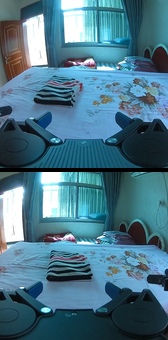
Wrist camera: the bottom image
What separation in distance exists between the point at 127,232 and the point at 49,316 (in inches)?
91.98

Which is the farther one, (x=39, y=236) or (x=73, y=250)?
(x=39, y=236)

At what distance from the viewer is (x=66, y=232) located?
216.0 centimetres

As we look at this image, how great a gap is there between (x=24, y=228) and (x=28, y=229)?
0.180m

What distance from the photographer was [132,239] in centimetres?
158.8

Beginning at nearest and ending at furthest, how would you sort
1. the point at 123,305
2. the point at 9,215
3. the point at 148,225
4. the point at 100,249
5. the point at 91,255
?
1. the point at 123,305
2. the point at 91,255
3. the point at 100,249
4. the point at 148,225
5. the point at 9,215

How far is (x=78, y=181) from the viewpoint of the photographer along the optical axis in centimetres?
185.0

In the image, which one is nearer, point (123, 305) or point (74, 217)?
point (123, 305)

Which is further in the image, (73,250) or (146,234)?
(146,234)

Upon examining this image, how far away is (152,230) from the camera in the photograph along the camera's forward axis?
1.384 meters

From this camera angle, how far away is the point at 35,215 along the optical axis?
189.2cm

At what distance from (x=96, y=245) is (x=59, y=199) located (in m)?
1.786

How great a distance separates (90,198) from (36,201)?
131.0 cm

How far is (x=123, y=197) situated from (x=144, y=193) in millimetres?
755

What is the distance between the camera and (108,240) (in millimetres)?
1626

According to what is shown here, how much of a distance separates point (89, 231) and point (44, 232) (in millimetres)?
1084

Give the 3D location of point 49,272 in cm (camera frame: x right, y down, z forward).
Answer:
(-15.8, 7.8, 42.5)

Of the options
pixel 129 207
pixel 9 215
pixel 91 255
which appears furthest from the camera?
pixel 9 215

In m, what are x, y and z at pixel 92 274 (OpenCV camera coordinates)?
(0.040, 0.087, 0.453)

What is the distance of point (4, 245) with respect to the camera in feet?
6.591

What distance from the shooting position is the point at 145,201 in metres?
1.407

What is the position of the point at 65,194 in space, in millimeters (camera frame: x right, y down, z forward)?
(-416, -1492, 1961)

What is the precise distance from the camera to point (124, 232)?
2.190 m
